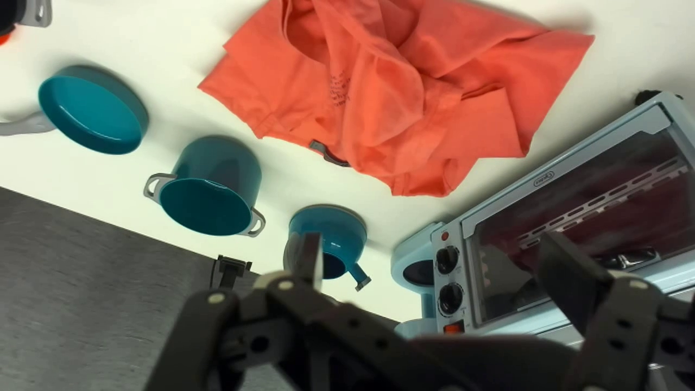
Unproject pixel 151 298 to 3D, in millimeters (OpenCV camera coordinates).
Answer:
(-444, 231, 896)

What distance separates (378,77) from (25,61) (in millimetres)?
399

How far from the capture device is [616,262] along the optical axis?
0.33 m

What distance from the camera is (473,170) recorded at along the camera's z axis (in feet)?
1.72

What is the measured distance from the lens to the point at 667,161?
1.280 ft

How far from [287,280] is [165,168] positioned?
0.52 metres

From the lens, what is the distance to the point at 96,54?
1.425ft

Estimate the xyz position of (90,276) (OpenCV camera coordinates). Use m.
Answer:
(-0.560, 0.174, 0.864)

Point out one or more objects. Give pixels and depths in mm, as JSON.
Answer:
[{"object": "shirt", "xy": [390, 93], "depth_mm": 376}, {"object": "dark strip", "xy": [329, 154], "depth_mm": 509}]

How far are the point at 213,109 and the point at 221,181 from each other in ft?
0.29

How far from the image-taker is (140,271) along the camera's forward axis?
3.024 ft

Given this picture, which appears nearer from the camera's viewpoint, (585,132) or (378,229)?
(585,132)

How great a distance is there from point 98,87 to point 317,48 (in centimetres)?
25.4

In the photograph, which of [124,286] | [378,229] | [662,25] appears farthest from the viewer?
[124,286]

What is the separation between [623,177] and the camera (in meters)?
0.43

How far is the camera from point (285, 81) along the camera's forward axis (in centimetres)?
42.9

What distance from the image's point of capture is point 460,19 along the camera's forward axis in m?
0.36
